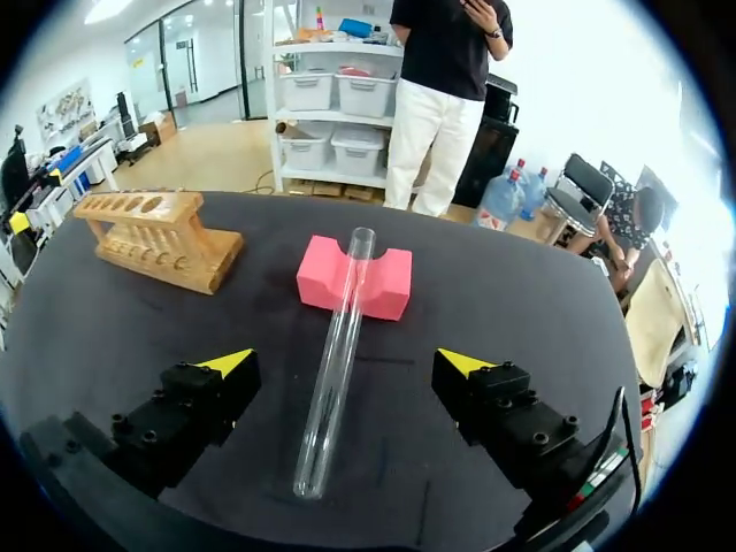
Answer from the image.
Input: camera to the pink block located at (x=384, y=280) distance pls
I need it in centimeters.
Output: 16.8 cm
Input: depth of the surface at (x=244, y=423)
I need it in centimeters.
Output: 12.8 cm
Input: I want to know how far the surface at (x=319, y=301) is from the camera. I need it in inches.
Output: 7.3 in
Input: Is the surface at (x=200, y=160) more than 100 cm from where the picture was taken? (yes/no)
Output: yes
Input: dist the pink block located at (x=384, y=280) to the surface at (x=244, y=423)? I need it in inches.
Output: 5.6 in
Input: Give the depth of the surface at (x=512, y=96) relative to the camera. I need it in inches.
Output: 45.3 in
